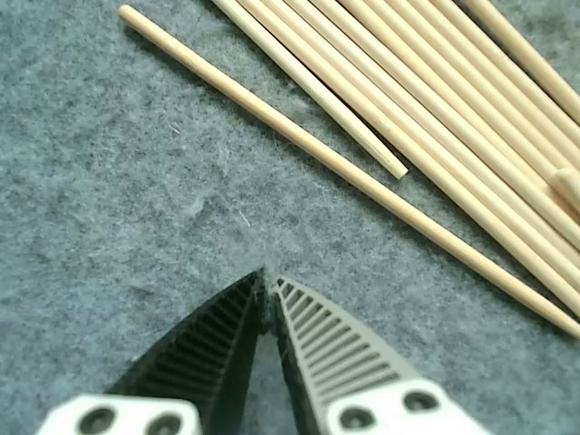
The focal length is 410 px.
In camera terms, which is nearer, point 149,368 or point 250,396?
point 149,368

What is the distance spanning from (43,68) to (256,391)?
0.13 m

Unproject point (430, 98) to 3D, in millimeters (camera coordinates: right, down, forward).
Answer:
(46, -40, 137)

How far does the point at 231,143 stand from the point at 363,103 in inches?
1.83

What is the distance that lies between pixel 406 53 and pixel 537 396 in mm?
119

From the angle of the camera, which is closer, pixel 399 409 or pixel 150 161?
pixel 399 409

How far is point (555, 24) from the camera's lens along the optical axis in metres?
0.14

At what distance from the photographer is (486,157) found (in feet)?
0.44

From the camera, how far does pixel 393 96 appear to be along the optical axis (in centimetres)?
13.8

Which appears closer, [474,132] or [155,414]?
[155,414]

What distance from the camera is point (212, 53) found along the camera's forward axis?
5.64 inches

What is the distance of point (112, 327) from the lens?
0.13m

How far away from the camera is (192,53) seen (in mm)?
140

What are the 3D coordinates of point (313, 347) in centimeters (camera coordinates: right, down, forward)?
(0.5, 3.0, 9.4)

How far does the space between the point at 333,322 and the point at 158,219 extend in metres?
0.07

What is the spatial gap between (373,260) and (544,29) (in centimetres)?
10.1

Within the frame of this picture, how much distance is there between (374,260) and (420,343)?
30 mm

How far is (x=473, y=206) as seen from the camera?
0.13m

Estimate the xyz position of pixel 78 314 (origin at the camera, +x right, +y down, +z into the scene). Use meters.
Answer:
(-0.069, 0.031, 0.134)

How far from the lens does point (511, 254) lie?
5.21 inches

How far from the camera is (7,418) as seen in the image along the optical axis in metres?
0.13
